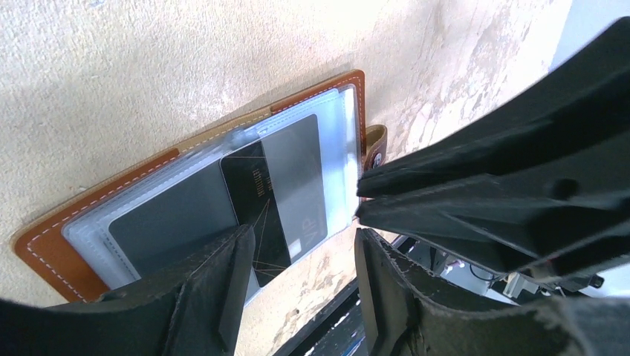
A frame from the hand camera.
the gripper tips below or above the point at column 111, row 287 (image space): above
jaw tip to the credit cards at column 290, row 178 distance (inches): 1.3
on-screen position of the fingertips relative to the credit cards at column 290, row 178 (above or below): below
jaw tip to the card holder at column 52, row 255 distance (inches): 3.6
